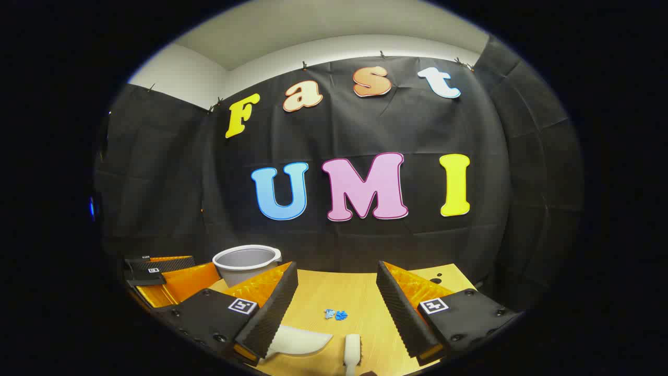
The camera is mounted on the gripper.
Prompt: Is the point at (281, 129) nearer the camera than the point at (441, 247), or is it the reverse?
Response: That's the point at (441, 247).

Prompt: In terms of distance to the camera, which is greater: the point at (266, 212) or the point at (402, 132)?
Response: The point at (266, 212) is the more distant one.

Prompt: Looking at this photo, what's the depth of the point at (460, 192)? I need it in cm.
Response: Estimated at 57.5 centimetres.

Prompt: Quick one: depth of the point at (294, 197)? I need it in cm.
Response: 74.5 centimetres from the camera.

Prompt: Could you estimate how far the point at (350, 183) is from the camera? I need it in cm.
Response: Approximately 68.0 centimetres.

